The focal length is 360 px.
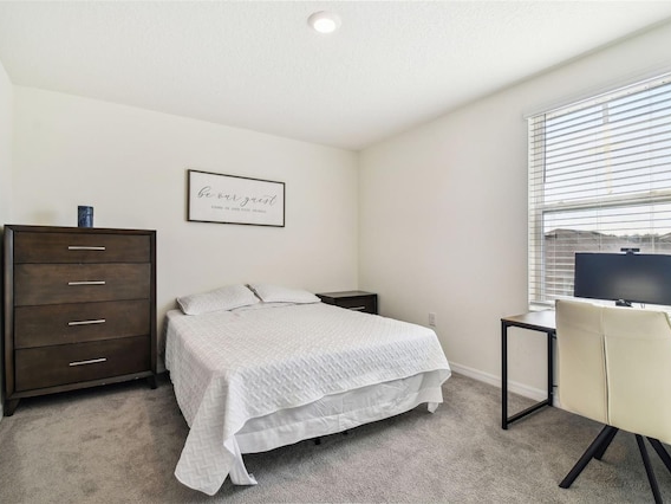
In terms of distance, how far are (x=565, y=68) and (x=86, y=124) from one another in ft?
12.0

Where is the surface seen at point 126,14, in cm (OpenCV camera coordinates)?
(-111, -126, 194)

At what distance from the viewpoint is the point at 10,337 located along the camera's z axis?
2.37 metres

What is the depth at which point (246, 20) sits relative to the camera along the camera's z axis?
1.97 m

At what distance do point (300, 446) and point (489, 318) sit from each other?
5.87 ft

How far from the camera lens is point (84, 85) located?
9.08 feet

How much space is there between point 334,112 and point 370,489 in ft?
9.36

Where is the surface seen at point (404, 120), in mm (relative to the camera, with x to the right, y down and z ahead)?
(660, -1253, 3403)

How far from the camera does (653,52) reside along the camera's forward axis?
2.02 metres

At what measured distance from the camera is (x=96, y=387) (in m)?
2.87

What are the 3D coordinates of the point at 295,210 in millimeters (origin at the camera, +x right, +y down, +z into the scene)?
(-441, -470, 4033)

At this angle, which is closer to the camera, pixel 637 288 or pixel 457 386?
pixel 637 288

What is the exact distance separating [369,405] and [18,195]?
2990mm

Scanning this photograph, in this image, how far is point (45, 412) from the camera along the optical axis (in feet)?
8.01

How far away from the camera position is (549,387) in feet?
8.13

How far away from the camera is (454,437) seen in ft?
6.82

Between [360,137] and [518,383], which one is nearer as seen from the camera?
[518,383]

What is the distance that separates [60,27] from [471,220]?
305 centimetres

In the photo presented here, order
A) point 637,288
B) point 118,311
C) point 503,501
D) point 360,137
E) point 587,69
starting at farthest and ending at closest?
point 360,137 > point 118,311 > point 587,69 > point 637,288 > point 503,501

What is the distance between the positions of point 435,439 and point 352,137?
304 centimetres

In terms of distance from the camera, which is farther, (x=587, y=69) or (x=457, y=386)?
(x=457, y=386)

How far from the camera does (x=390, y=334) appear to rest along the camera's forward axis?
7.71 ft

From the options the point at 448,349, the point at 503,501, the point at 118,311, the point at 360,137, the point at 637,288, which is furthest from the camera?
the point at 360,137
